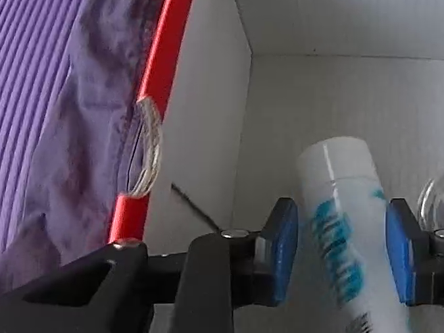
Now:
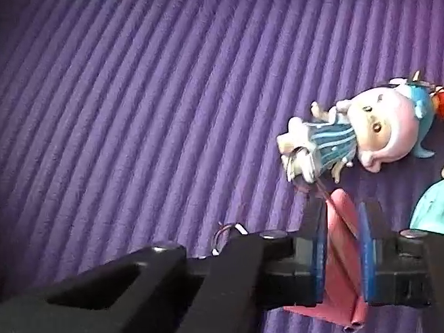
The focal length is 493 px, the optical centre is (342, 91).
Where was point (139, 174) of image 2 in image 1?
out of view
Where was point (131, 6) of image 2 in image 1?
out of view
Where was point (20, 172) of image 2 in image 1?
out of view
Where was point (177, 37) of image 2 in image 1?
out of view
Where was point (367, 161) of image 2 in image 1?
out of view
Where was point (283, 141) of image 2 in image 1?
out of view
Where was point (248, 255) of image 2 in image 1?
on the gripper
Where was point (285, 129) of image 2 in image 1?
out of view
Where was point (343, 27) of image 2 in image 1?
out of view
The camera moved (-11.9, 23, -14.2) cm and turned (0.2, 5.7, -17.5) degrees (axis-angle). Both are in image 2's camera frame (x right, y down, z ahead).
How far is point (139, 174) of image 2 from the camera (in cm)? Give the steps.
In image 1: out of view, so can't triangulate
Depth ≈ 20.4 cm
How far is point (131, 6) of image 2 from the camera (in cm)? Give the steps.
In image 1: out of view, so can't triangulate
Depth ≈ 24.8 cm
